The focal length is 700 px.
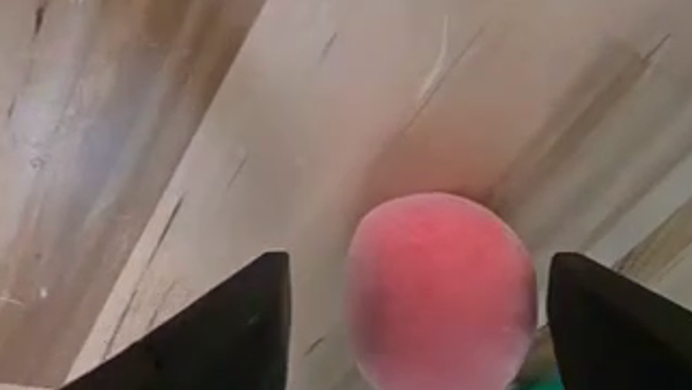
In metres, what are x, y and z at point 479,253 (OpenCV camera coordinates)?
(0.019, 0.008, 0.102)

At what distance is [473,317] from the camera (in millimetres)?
99

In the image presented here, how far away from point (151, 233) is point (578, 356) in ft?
0.224

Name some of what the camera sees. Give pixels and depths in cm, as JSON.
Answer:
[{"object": "pink peach", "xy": [443, 298], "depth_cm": 9.9}]

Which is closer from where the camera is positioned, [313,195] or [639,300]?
[639,300]

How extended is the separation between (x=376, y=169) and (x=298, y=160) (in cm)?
1.3

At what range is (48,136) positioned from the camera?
0.098 metres

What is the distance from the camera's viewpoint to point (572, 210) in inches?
4.94

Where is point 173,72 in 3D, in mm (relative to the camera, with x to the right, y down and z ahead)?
(-23, -16, 93)

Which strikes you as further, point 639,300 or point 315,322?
point 315,322

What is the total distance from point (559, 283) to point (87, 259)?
76mm

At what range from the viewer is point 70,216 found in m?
0.110

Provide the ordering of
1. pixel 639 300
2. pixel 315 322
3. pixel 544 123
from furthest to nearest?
pixel 315 322 → pixel 544 123 → pixel 639 300

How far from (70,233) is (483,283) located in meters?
0.065

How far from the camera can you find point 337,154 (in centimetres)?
10.8

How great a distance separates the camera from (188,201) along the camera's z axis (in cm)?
11.1

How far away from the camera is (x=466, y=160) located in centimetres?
11.2

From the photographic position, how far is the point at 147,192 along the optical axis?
0.108 metres
